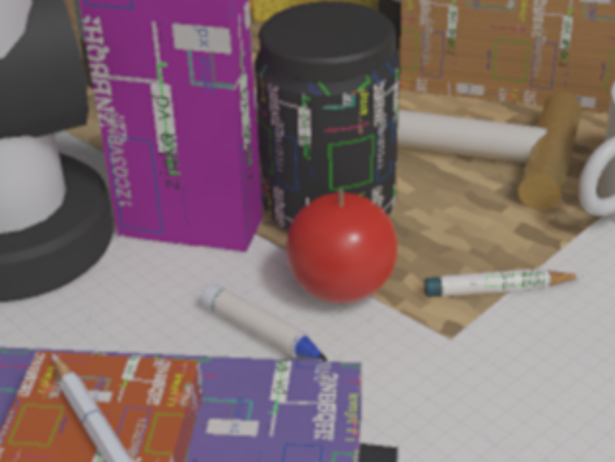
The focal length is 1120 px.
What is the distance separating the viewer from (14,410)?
1.364ft

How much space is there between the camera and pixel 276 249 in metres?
0.70

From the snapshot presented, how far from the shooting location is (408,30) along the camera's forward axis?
0.82 m

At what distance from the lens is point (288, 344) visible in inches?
23.92

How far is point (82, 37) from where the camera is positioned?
33.35 inches

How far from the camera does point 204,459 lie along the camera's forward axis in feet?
1.38

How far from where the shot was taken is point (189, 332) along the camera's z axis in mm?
634

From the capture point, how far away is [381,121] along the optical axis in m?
0.66

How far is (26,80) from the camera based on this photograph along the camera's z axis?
0.60 meters
